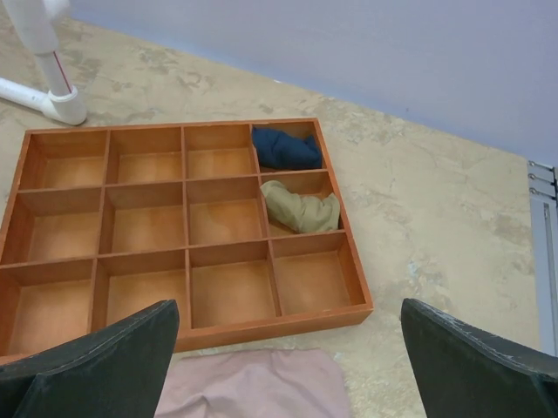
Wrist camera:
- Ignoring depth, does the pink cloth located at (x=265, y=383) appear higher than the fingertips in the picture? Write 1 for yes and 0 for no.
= 0
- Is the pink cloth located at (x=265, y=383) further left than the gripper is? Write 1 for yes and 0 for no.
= 1
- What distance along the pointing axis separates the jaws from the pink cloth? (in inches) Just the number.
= 2.6
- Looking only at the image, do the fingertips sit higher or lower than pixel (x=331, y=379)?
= higher
